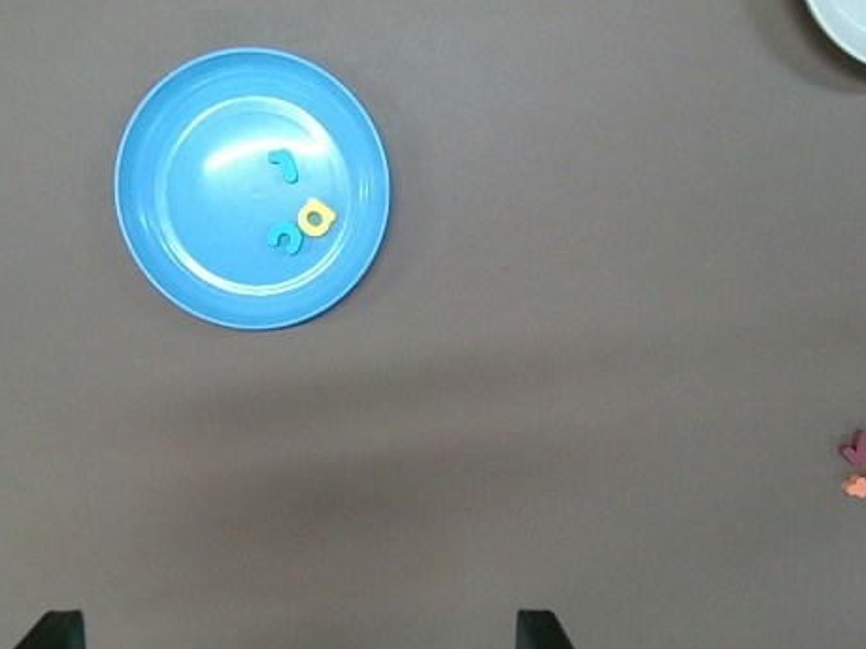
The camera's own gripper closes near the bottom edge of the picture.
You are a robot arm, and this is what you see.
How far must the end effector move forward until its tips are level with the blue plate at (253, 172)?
around 15.3 inches
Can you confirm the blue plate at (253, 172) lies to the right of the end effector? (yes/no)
no
